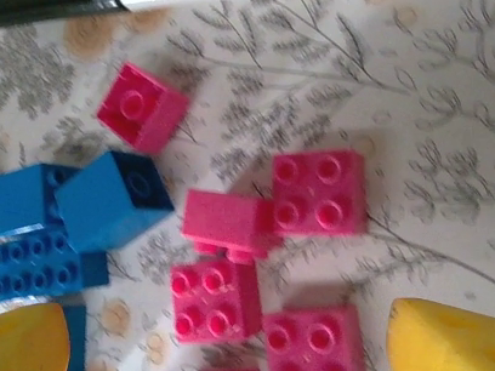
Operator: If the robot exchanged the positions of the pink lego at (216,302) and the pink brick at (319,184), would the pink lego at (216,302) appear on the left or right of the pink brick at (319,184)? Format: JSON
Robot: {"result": "right"}
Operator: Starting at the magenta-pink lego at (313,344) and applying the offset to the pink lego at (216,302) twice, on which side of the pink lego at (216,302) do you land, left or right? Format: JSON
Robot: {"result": "left"}
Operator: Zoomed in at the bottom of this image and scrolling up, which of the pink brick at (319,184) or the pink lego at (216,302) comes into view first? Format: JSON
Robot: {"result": "the pink lego"}
